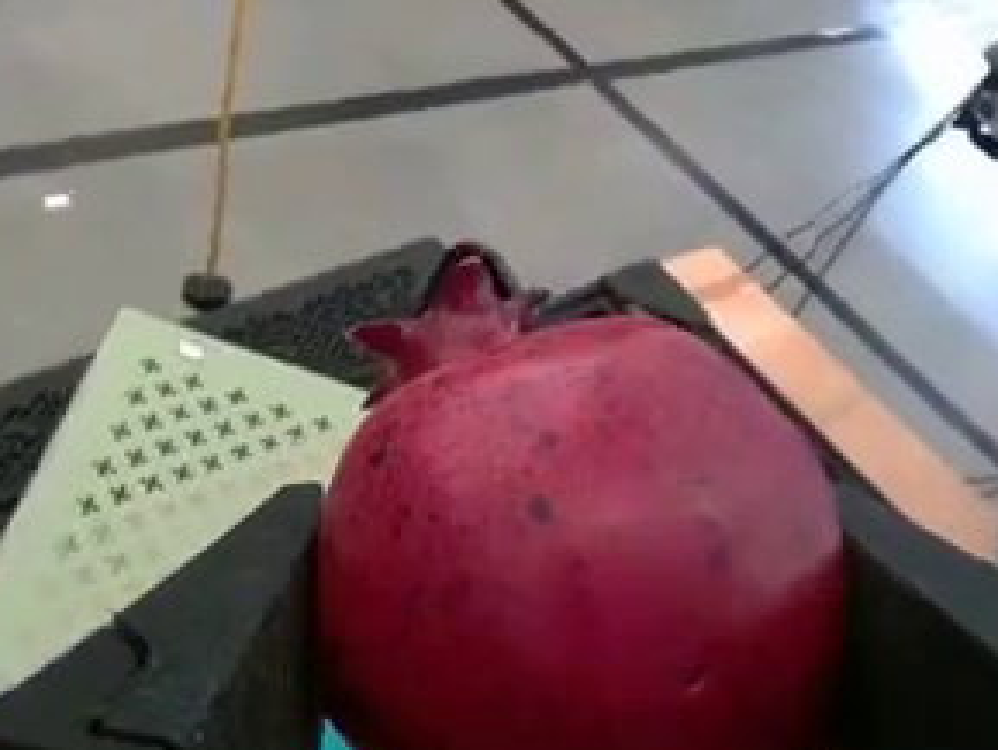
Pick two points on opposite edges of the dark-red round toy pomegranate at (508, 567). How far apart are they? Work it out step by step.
Physical size ~ 4.3 cm
Endpoints: (319, 539), (841, 619)
Apparent size = sqrt((841 - 319)**2 + (619 - 539)**2) = 528 px
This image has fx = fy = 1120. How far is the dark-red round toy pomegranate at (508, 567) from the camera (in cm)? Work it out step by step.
Distance = focal length * physical size / apparent size = 1120 * 4.3 / 528 = 9.1 cm
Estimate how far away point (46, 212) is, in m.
2.044
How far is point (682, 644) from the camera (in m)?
0.083
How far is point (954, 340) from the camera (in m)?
2.708
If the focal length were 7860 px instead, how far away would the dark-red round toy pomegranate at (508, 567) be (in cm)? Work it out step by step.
Distance = focal length * physical size / apparent size = 7860 * 4.3 / 528 = 64.0 cm
